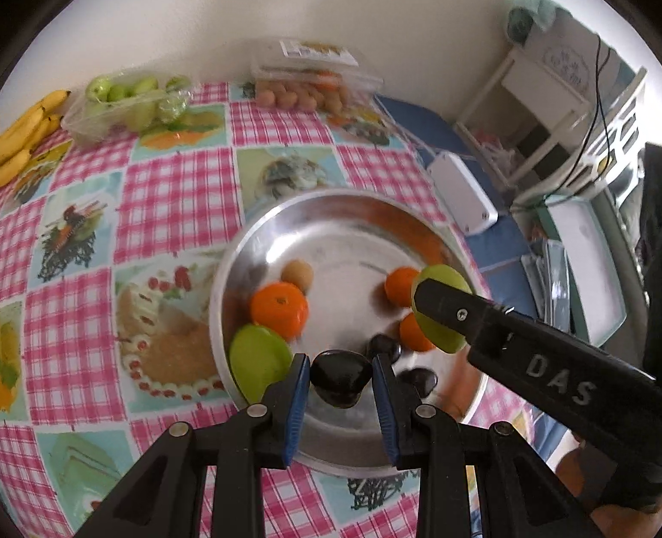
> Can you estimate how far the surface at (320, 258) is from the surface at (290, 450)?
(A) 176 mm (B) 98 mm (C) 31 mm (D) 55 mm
(A)
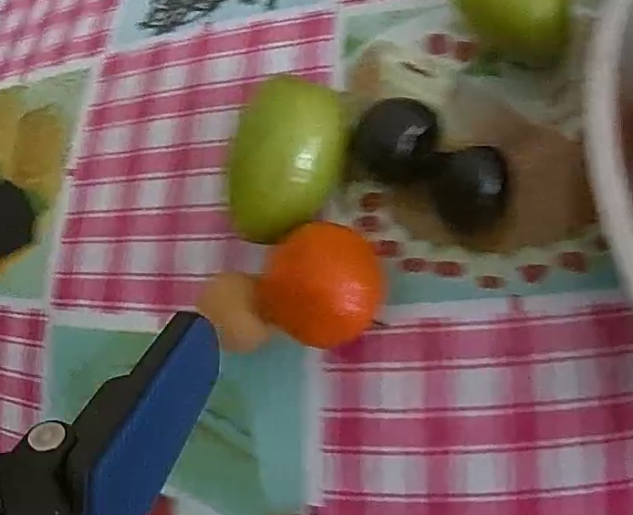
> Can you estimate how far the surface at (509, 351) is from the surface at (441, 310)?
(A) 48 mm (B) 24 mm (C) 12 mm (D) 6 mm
(B)
